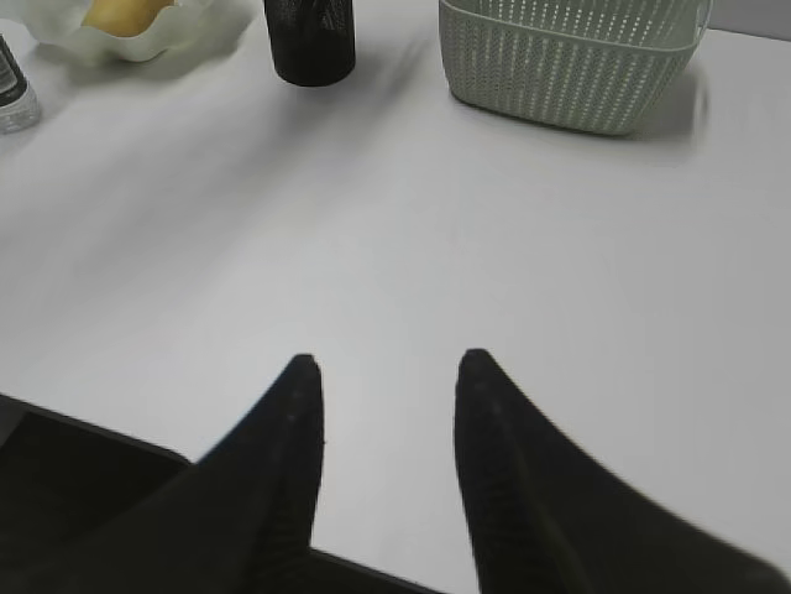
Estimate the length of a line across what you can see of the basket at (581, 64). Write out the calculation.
True size ≈ 18.2 cm
Opposite edges: (444, 67), (684, 67)
Size in the image = 684 - 444 = 240 px
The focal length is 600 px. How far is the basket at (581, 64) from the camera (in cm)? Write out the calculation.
Distance from the camera = focal length × true size / size in the image = 600 × 18.2 / 240 = 45.5 cm
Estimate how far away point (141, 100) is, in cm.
52.9
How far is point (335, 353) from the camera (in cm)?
37.8
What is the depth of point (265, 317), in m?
0.39
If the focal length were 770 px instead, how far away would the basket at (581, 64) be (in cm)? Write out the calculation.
Distance from the camera = focal length × true size / size in the image = 770 × 18.2 / 240 = 58.4 cm
